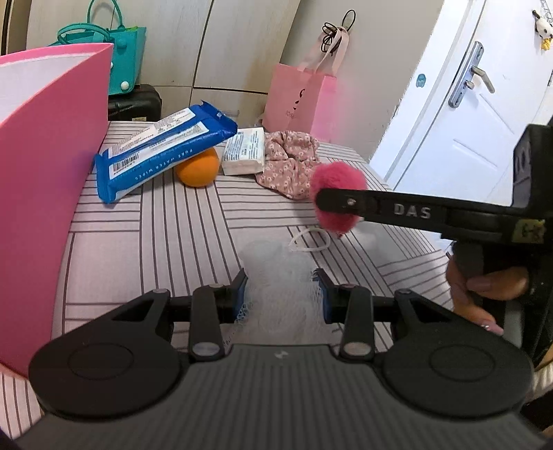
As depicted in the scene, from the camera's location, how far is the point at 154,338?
0.191 feet

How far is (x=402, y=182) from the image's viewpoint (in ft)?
2.36

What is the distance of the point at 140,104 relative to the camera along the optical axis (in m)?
0.66

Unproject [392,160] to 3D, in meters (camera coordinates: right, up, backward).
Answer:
(0.307, 0.145, -0.647)

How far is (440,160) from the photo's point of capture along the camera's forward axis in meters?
0.70

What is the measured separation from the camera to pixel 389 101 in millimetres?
553

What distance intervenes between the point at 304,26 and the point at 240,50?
279mm

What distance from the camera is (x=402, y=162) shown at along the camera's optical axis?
26.01 inches

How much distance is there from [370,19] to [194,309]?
814 mm

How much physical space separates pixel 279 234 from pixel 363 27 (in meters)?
0.71

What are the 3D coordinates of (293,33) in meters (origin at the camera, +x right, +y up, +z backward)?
(0.058, 0.770, -0.905)

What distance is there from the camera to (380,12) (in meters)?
0.52

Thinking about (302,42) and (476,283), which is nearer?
(476,283)

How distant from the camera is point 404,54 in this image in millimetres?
486

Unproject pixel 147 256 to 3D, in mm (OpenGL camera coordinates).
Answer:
(-93, -30, -164)

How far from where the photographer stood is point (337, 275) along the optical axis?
0.21 m

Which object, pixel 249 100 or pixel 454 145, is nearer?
pixel 454 145

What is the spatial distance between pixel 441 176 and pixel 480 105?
291 mm

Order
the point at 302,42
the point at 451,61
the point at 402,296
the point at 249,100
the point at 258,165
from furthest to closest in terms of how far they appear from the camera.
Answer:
the point at 249,100, the point at 302,42, the point at 451,61, the point at 258,165, the point at 402,296

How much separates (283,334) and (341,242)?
0.394ft

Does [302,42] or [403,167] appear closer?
[403,167]

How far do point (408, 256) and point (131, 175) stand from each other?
285mm

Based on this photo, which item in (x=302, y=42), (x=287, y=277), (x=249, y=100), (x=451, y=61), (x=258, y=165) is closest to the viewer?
(x=287, y=277)
